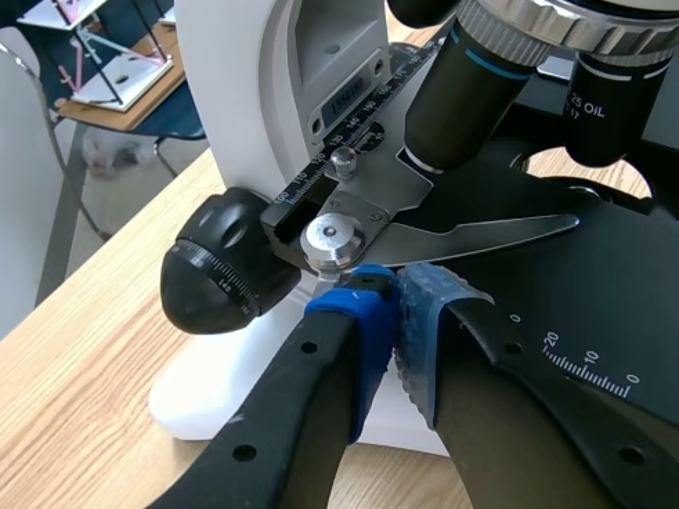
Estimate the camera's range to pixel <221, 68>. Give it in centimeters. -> The depth is 18.7 cm.
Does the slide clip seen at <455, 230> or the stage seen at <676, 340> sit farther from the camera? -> the slide clip
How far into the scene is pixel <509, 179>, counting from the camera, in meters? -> Close to 0.159 m.
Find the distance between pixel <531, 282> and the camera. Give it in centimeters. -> It's about 13.8 cm away.
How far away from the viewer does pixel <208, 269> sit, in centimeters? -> 21.6 cm.
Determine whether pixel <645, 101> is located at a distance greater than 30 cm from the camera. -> Nope
